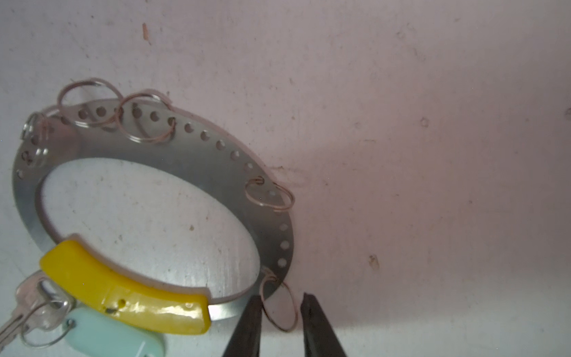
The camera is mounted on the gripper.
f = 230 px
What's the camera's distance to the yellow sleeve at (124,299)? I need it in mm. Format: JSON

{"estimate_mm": 106}

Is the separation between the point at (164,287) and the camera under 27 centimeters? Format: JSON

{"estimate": true}

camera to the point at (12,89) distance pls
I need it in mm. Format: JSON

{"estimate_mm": 102}

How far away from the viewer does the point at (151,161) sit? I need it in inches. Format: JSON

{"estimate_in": 4.2}

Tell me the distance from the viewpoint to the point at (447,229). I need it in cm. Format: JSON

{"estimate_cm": 11.9}

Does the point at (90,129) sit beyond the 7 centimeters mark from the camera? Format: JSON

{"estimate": true}

